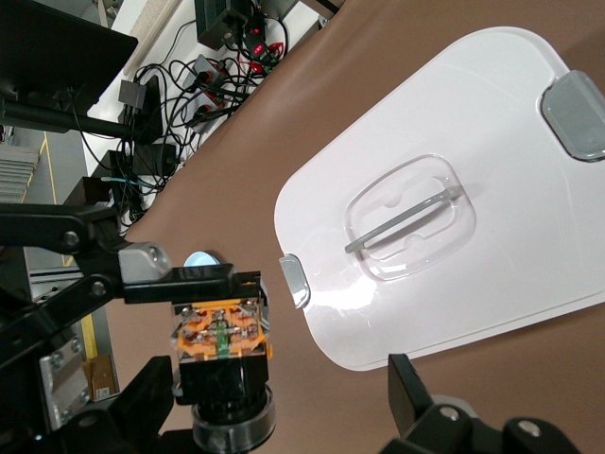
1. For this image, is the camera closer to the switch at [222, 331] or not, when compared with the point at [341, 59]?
Yes.
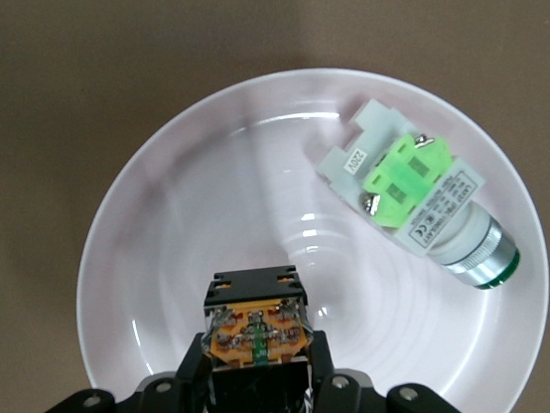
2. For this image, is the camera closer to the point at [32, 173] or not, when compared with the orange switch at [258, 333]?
No.
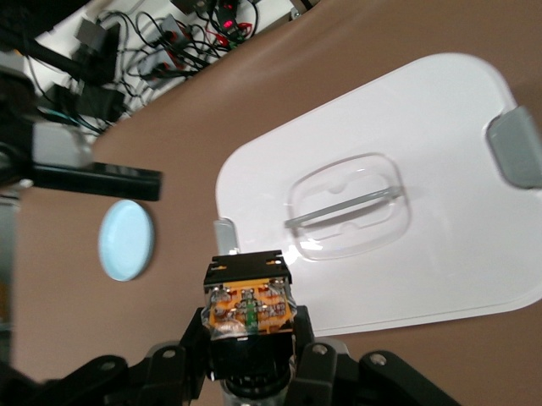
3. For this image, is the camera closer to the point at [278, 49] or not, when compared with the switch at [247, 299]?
No.
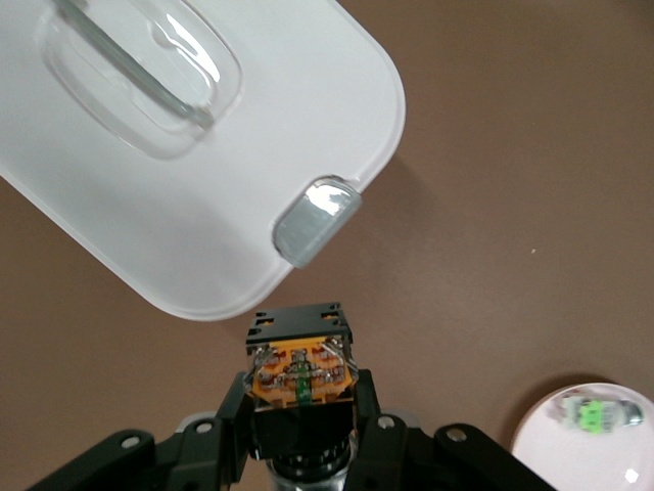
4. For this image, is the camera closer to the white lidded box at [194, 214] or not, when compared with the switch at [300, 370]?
No.
